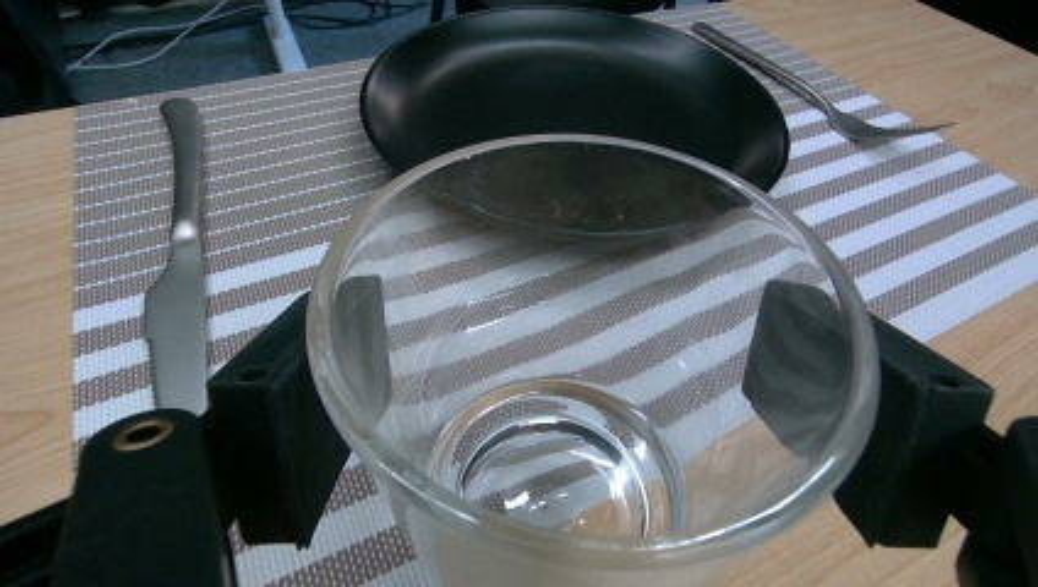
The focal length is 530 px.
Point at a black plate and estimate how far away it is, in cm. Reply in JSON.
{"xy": [576, 84], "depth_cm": 31.0}
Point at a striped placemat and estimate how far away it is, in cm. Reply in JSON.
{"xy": [931, 233], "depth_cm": 26.0}
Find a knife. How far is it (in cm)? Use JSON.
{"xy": [177, 280], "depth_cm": 20.6}
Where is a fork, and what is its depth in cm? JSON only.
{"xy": [828, 106], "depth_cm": 32.7}
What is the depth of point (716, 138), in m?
0.279
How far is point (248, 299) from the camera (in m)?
0.207
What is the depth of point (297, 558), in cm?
15.0
